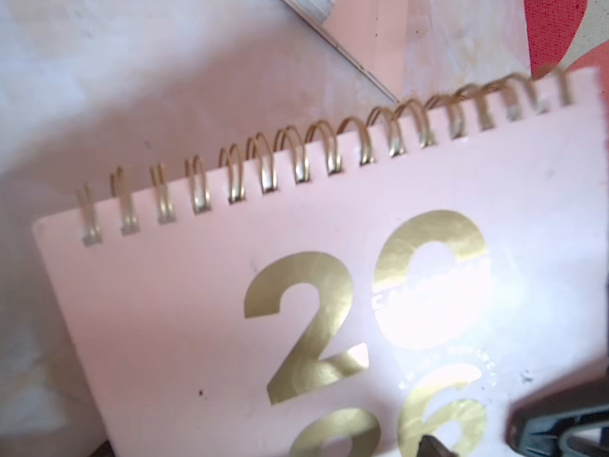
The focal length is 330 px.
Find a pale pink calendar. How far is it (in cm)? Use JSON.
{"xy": [322, 302], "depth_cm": 8.2}
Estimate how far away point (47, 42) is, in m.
0.086
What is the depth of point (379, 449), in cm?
9.7
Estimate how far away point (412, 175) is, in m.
0.079
